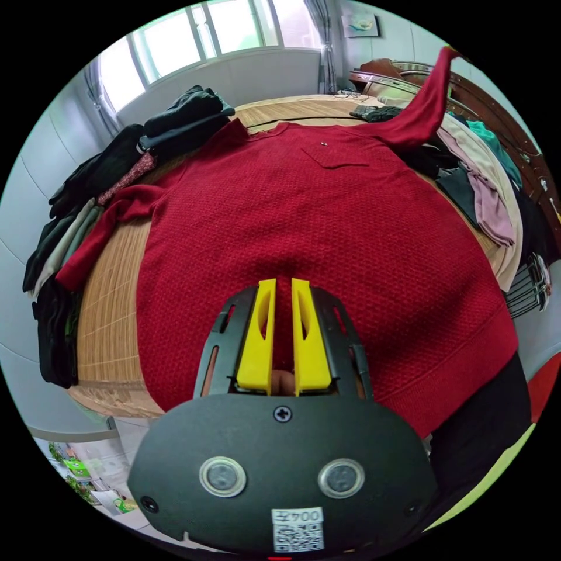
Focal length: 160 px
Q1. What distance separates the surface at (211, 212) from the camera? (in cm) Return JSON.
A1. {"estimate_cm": 30.1}

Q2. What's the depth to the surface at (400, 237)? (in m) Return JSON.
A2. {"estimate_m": 0.229}

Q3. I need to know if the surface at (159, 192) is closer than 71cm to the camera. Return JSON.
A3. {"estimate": true}

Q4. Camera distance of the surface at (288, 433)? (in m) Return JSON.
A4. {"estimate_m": 0.041}

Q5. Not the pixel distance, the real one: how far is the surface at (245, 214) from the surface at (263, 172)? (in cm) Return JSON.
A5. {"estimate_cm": 15.6}

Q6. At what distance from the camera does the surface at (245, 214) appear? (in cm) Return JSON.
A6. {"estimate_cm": 28.6}

